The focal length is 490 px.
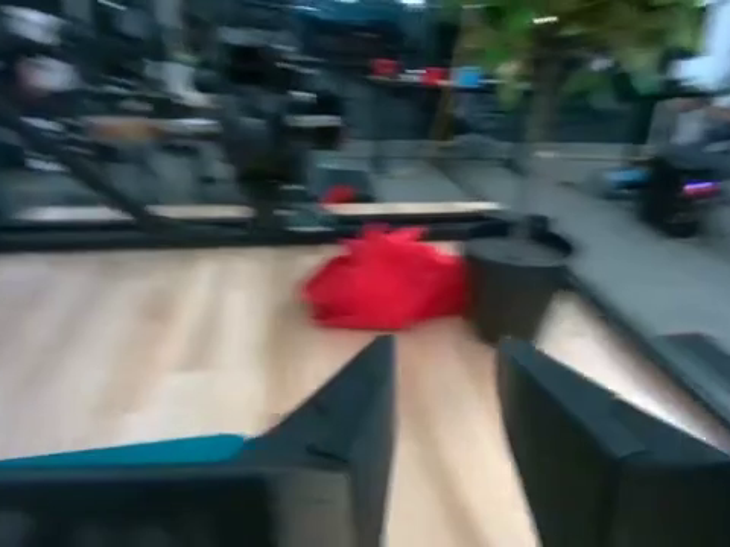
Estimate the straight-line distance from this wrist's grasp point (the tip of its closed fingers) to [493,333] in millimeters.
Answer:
373

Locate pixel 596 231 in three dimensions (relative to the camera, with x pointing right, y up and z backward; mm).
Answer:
(1559, 282, -3191)

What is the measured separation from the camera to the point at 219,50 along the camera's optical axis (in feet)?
1.559

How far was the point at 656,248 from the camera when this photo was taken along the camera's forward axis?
9.619 feet

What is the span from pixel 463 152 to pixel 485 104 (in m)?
0.540

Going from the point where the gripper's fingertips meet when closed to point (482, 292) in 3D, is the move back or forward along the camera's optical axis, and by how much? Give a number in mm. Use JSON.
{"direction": "forward", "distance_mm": 341}

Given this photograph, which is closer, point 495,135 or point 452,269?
point 452,269

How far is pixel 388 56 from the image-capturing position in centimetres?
473.2

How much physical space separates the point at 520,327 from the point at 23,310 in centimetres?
49.5

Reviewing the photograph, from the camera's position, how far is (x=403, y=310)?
0.491 meters

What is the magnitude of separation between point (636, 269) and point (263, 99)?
2.711m

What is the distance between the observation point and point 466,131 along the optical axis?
201.26 inches

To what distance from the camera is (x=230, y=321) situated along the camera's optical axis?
0.516m

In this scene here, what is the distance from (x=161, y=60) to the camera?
0.486 meters

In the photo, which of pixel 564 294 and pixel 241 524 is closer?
pixel 241 524

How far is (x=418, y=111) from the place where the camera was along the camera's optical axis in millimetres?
5044

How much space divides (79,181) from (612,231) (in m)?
3.261

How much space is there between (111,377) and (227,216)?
1.161 ft

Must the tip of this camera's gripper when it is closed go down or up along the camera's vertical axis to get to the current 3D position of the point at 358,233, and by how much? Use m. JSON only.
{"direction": "up", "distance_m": 0.075}

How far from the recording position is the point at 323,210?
74.5 centimetres

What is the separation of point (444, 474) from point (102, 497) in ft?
1.080

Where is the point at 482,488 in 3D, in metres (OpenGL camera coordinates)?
(0.078, -0.143, -0.323)

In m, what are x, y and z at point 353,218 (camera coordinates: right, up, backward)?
(-0.015, 0.083, -0.744)

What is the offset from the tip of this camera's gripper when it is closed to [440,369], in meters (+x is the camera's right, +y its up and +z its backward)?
(0.047, -0.068, -0.331)

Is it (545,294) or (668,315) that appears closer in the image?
(545,294)

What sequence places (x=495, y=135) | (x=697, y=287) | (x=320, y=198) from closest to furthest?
(x=320, y=198)
(x=697, y=287)
(x=495, y=135)

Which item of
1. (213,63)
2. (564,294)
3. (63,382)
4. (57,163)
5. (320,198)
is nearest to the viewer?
(63,382)
